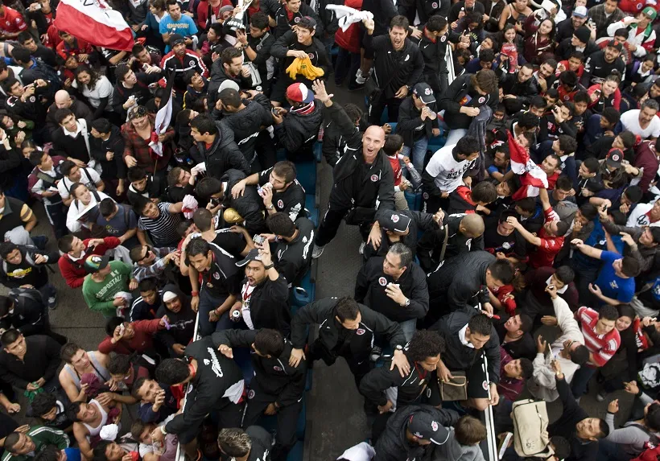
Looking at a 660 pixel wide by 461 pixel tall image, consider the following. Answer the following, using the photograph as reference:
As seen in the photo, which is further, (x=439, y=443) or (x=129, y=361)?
(x=129, y=361)

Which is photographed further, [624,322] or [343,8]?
[343,8]

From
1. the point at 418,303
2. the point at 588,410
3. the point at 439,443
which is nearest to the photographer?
the point at 439,443

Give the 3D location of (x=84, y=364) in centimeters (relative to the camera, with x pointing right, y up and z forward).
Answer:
(-245, -134, 528)

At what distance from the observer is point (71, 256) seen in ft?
19.3

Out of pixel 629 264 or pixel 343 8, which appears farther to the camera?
pixel 343 8

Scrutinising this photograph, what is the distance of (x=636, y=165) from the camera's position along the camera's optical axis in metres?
7.49

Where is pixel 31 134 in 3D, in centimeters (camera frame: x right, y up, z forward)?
(-449, 144, 795)

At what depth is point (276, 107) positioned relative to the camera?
6789mm

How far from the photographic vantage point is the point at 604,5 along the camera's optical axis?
966 cm

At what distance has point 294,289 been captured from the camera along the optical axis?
5773mm

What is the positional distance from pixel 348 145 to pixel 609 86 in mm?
4881

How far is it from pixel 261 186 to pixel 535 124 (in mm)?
3686

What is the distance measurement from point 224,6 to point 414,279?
5785 mm

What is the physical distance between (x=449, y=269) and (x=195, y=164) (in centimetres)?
371

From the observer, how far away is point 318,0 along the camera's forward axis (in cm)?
915

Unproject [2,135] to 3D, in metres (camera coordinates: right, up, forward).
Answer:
(-4.40, 1.27, 7.09)

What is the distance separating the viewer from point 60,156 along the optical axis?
730 centimetres

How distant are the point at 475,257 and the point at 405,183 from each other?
1457 millimetres

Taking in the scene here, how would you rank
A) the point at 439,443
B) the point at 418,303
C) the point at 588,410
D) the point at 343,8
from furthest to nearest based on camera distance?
the point at 343,8 > the point at 588,410 > the point at 418,303 > the point at 439,443

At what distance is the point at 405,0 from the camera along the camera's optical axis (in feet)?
29.6

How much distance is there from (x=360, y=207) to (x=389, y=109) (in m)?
2.44

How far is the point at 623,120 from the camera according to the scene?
785 cm
